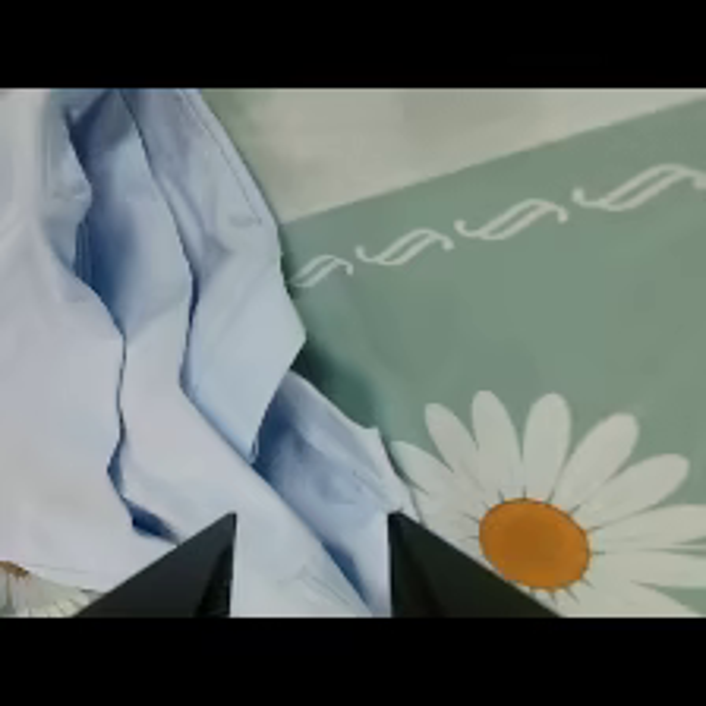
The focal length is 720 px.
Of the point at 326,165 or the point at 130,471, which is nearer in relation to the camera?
the point at 326,165

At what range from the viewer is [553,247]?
0.721ft

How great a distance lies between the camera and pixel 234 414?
11.74 inches

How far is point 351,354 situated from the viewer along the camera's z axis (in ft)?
0.876

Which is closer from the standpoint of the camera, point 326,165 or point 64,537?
point 326,165

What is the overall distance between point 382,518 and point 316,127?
14.8cm

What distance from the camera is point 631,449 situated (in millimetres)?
233

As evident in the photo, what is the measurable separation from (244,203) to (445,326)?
86 mm

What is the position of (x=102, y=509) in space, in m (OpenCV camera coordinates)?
(-0.104, 0.059, 0.368)

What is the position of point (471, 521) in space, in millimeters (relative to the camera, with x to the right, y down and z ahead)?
(62, 49, 272)

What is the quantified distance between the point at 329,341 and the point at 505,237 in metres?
0.075

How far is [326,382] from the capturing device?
10.90 inches

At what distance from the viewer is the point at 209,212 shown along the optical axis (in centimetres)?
27.1

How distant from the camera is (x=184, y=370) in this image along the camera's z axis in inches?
11.99

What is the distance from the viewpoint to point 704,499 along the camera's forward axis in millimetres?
229

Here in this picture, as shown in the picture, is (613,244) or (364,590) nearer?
(613,244)

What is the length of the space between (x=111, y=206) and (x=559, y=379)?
0.183 meters

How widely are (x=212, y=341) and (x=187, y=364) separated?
0.70 inches

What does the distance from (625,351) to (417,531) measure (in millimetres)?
94

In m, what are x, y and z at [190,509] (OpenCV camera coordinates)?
(-0.053, 0.054, 0.333)

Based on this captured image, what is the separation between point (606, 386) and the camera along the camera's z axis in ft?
0.749
